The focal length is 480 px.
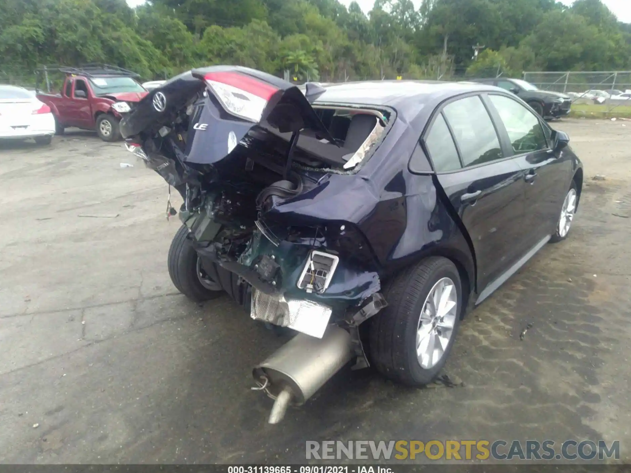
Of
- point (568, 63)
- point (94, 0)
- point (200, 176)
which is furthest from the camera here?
point (568, 63)

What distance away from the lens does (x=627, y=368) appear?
3.12m

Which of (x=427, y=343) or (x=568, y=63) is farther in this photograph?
(x=568, y=63)

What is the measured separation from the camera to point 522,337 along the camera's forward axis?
3.49 metres

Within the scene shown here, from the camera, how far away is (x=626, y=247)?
16.7ft

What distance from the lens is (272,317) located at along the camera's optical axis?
257 centimetres

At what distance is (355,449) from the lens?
8.36 feet

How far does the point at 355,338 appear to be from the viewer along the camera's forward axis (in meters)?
2.72

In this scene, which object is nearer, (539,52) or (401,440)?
(401,440)

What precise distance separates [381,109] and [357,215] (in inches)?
36.0

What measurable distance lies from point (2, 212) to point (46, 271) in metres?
2.87

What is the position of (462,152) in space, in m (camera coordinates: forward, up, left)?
(3.20, 0.56, -0.98)

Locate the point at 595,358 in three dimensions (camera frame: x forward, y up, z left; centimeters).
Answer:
(323, -82, -188)

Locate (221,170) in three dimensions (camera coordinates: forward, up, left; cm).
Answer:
(266, 37, 52)

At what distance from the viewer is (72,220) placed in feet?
21.2

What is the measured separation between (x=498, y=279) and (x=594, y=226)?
2882mm

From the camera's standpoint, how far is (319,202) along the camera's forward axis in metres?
2.38

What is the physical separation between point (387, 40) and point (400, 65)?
12019mm

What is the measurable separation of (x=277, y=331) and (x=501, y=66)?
47.7 m

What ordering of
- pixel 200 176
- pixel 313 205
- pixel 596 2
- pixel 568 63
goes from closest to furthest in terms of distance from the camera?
pixel 313 205 → pixel 200 176 → pixel 568 63 → pixel 596 2

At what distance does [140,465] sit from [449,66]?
207ft

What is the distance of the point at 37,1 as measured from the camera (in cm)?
2319

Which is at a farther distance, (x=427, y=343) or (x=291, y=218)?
(x=427, y=343)
